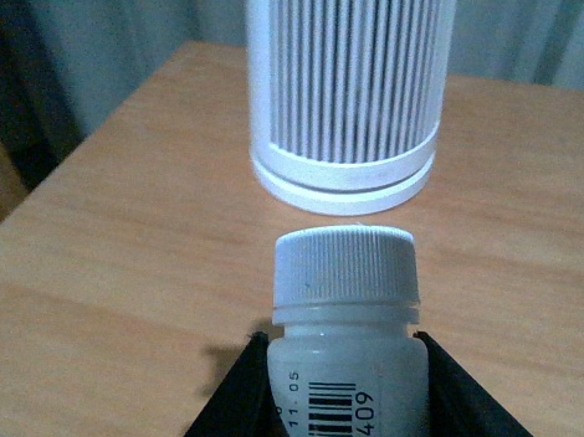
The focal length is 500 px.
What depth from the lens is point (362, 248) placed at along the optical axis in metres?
0.085

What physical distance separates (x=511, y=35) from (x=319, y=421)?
2.112ft

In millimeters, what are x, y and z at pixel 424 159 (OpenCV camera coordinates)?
(79, -35, 298)

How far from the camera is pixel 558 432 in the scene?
19.9 centimetres

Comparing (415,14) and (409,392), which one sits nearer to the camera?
(409,392)

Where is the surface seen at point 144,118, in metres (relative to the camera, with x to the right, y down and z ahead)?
(-0.114, -0.077, 0.387)

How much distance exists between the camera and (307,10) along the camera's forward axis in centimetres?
23.7

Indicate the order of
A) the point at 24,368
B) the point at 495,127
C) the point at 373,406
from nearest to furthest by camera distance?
the point at 373,406 < the point at 24,368 < the point at 495,127

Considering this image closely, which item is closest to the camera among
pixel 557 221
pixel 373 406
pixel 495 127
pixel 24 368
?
pixel 373 406

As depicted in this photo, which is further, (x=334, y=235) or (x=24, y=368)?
(x=24, y=368)

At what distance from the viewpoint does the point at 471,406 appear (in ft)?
0.238

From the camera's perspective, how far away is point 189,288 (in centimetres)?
26.2

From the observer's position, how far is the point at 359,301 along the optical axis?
0.268 feet

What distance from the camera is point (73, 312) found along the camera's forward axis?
252 millimetres

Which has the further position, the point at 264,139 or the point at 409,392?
the point at 264,139

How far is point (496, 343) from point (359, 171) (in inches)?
4.55

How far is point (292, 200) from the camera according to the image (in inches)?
12.05

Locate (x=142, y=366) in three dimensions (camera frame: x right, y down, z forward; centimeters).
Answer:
(-7.0, 6.9, 22.8)

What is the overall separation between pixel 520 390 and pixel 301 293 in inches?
6.87

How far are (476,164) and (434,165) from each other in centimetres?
2.8

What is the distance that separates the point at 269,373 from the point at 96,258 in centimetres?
22.5

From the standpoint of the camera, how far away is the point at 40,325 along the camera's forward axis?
24.6 centimetres

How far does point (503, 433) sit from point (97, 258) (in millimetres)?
254
